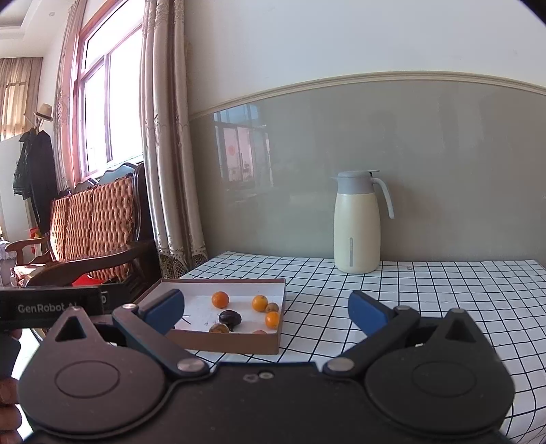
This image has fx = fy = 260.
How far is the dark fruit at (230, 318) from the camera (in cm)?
49.5
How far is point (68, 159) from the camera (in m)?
1.51
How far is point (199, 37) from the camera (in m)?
0.81
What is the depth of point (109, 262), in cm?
77.3
